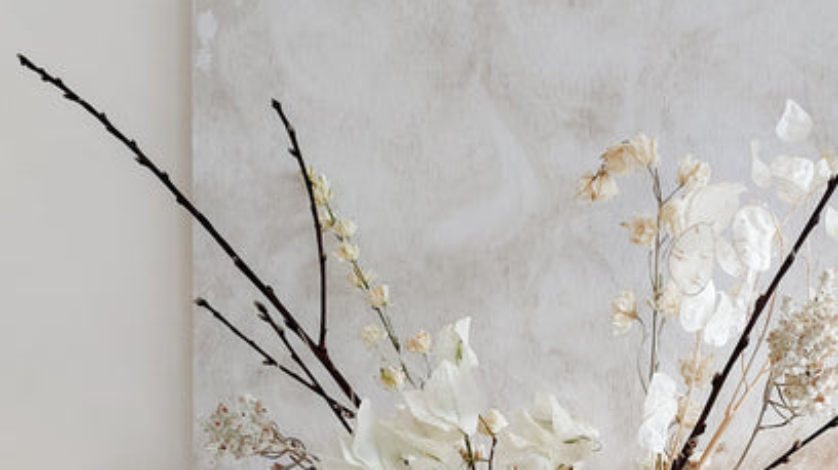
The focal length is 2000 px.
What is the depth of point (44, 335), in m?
1.521
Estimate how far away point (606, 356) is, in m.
1.509
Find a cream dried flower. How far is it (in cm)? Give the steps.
Pixel: (808, 351)
Opposite edges: (797, 415), (826, 271)
Size in pixels = √((826 - 797)² + (415 - 271)²) = 147 px
Actual size ≈ 9.1 cm
Depth = focal length × actual size / size in pixels = 2000 × 9.1 / 147 = 123.8 cm
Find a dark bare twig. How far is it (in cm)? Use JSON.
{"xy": [777, 280], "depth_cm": 125.5}
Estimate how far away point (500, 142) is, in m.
1.504
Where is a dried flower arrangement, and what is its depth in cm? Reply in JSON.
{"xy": [711, 452], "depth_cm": 136.0}
